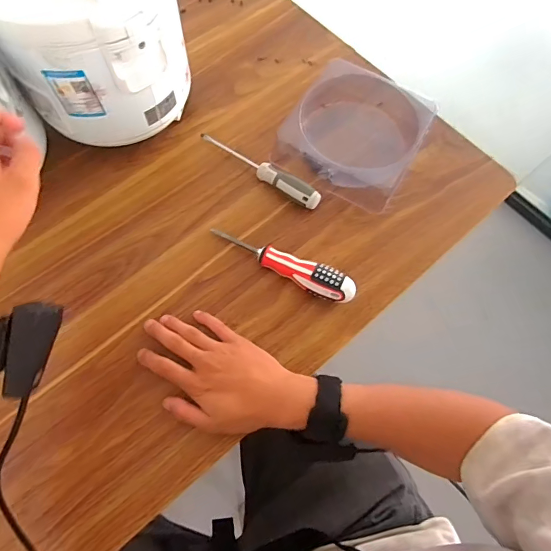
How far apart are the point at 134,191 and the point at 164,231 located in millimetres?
72

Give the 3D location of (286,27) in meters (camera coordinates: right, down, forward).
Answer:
(0.016, -0.392, 0.622)

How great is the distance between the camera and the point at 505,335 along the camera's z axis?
1.50 metres

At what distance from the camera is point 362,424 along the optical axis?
0.39m

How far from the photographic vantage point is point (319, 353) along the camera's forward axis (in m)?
0.47

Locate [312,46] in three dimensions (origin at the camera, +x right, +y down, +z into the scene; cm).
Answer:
(5.7, -35.6, 61.7)

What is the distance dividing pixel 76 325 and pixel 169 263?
12.8 centimetres

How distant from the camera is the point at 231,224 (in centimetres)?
51.4

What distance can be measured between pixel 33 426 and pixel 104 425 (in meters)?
0.07

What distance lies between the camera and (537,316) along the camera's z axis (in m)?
1.39

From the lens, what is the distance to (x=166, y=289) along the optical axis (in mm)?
488

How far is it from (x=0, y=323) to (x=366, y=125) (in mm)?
520

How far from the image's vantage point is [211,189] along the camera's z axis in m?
0.53

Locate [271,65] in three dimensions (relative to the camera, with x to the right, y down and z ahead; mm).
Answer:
(-8, -319, 598)

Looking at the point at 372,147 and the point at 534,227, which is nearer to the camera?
the point at 372,147

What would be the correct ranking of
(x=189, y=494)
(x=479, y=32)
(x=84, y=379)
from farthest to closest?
(x=479, y=32)
(x=189, y=494)
(x=84, y=379)

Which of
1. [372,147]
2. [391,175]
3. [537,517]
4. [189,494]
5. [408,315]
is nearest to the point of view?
[537,517]

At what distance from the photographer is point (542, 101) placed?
1.26 meters

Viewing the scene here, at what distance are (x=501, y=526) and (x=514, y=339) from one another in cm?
130.7

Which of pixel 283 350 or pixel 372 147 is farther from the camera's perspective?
pixel 372 147

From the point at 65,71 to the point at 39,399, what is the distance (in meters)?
0.35

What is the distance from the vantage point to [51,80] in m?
0.40

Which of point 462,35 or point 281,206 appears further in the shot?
point 462,35
